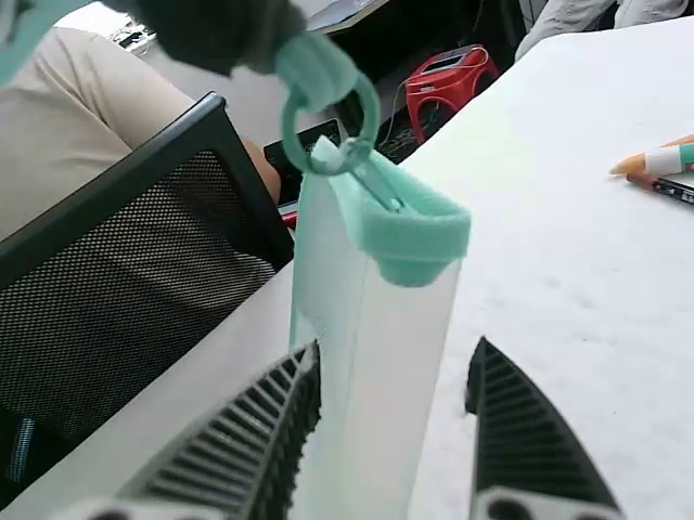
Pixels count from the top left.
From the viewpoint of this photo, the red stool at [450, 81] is 1.729 m away.
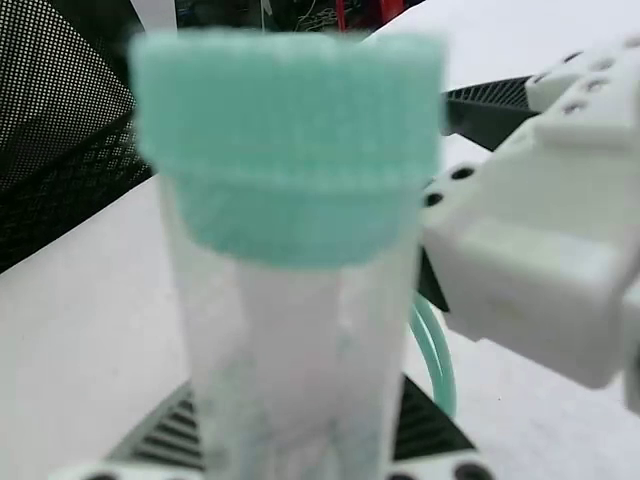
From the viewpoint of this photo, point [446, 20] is 0.443 m away.
